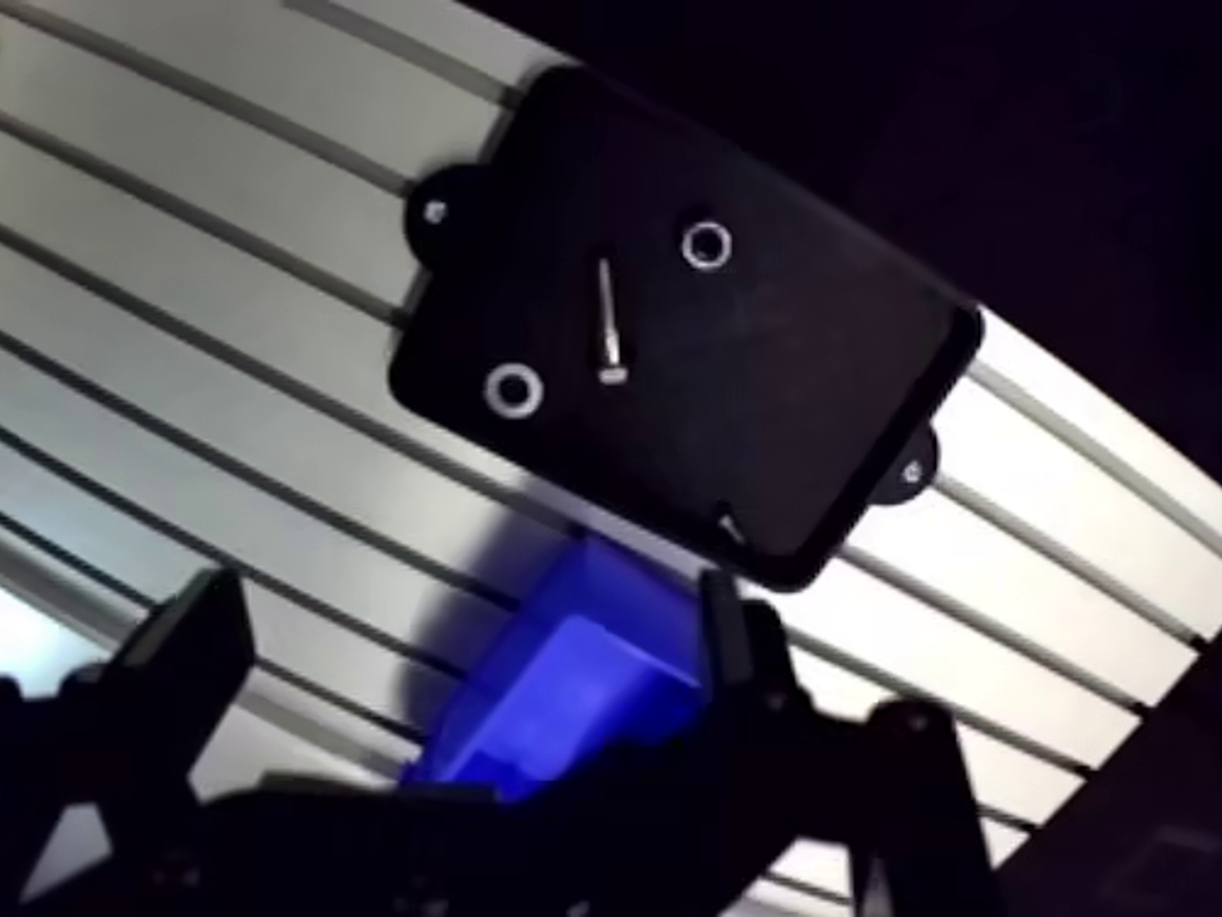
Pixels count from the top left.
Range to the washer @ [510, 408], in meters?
About 0.38 meters.

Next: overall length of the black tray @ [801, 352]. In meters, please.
About 0.22 meters.

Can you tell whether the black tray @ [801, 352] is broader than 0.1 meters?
Yes.

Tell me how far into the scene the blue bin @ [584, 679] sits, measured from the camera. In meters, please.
About 0.44 meters.

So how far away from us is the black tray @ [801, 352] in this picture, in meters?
About 0.37 meters.

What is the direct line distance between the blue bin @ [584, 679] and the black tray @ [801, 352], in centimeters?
About 19 centimeters.

